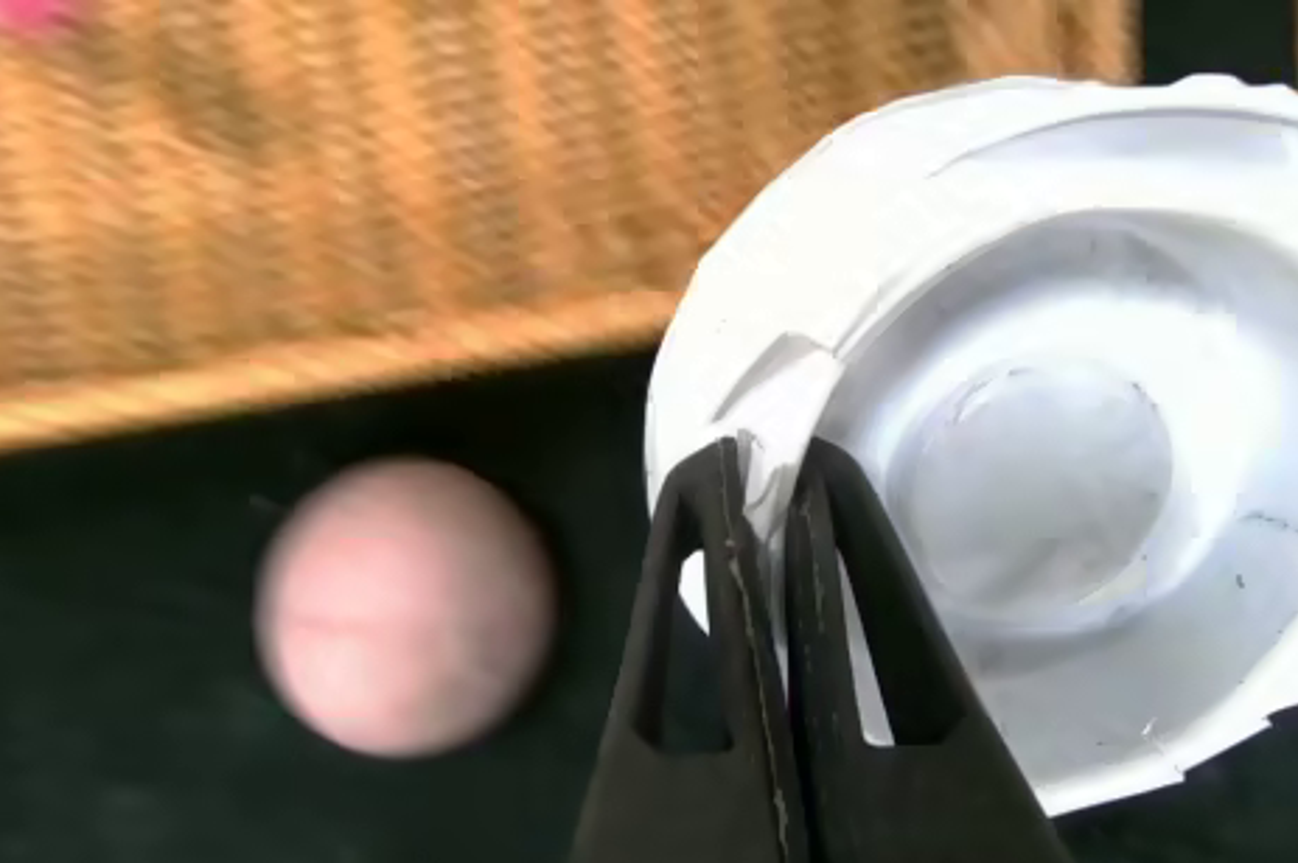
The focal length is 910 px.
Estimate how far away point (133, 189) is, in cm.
21.9
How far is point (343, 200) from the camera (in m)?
0.222
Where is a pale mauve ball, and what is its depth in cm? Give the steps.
Location: (407, 584)
Edges: (406, 460), (406, 755)
Size in the image = 755 - 460 = 295 px
Actual size ~ 6.8 cm
Depth = focal length * actual size / size in the image = 910 * 6.8 / 295 = 21.0 cm
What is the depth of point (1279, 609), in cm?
12.9
